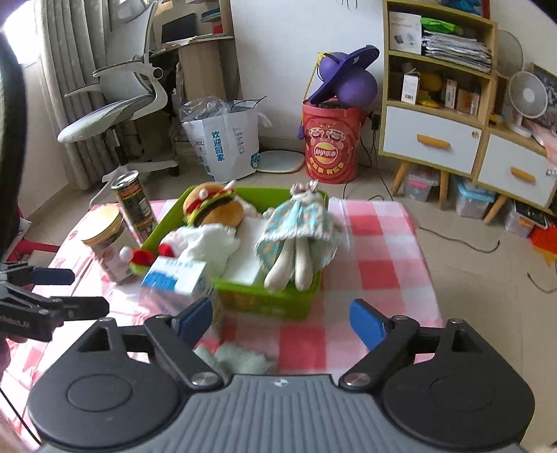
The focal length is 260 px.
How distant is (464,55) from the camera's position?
495 millimetres

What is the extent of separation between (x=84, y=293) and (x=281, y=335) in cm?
36.3

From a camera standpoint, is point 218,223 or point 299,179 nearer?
point 218,223

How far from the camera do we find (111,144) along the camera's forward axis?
1373mm

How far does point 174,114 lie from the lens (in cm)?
124.5

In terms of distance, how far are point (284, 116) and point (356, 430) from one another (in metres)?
1.426

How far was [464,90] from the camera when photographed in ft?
2.198

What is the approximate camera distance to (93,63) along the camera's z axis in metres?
1.008

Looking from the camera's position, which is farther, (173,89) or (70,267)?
(173,89)

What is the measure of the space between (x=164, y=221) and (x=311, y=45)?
1.096m

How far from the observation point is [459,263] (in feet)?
2.442

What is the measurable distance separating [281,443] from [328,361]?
0.261 m

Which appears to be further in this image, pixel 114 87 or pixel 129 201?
pixel 114 87

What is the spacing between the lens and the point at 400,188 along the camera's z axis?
1.019 metres

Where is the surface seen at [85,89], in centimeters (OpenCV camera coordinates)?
(-114.3, -89.0, 98.8)

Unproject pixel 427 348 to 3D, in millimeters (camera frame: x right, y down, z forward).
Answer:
(54, 39, 78)

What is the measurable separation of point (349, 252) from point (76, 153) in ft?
5.595

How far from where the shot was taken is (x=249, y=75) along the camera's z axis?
3.931 feet

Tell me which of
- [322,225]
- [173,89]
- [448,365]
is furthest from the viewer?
[173,89]

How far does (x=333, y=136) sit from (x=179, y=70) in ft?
2.702

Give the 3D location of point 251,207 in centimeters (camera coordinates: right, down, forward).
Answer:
(-4.8, -5.5, 41.4)

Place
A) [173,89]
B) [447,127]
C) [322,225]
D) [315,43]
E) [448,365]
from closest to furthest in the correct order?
[448,365]
[322,225]
[447,127]
[315,43]
[173,89]

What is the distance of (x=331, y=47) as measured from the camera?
915 millimetres
